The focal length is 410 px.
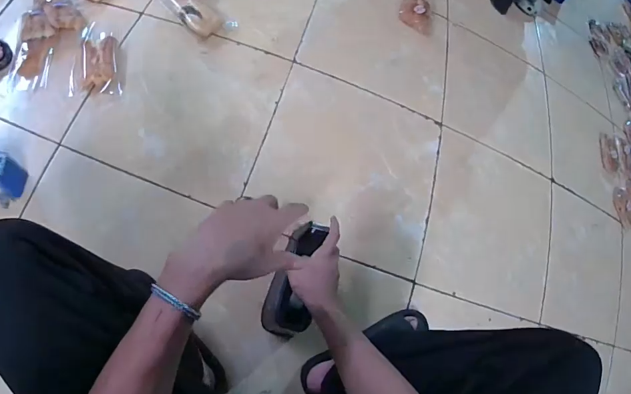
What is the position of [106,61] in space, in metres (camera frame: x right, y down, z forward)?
(-0.453, -0.301, 0.782)

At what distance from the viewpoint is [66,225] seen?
2.249ft

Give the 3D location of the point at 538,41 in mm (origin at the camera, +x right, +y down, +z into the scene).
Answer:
(863, -537, 1288)

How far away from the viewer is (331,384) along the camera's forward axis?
640 millimetres

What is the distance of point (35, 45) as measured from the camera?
0.741 m

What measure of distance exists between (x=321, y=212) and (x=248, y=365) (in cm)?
33.4

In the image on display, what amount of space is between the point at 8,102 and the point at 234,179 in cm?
55.2

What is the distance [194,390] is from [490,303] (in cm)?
69.1

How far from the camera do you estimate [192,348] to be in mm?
581

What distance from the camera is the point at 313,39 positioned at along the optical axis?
97.0cm

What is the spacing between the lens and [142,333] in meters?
0.303

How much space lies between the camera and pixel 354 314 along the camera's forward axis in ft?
2.562

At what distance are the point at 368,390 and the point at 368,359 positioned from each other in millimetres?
44

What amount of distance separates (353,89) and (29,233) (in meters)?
0.798

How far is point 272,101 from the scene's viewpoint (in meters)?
0.888

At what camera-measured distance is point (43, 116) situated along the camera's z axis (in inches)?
28.74

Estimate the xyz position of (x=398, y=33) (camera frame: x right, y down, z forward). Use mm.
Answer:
(246, -442, 1062)
